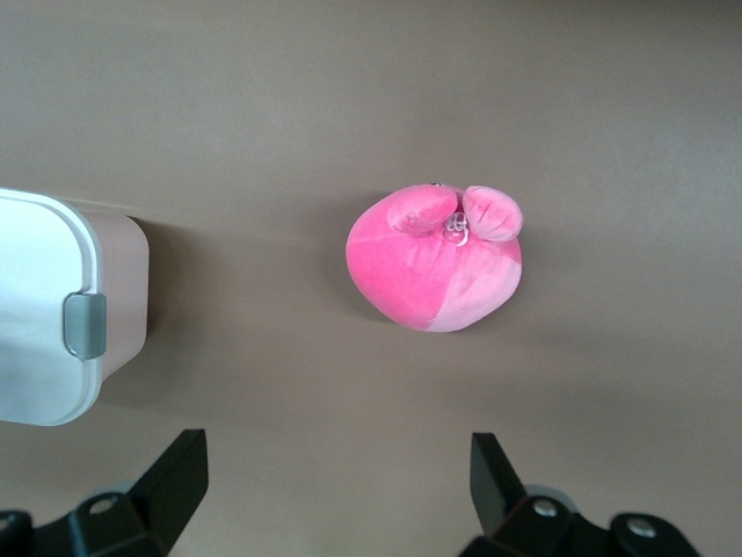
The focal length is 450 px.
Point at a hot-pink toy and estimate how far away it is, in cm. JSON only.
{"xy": [434, 252], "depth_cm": 40.4}
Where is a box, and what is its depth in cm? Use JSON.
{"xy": [73, 266], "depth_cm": 42.3}
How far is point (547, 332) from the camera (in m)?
0.557
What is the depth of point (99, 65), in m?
0.540
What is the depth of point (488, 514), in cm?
12.7
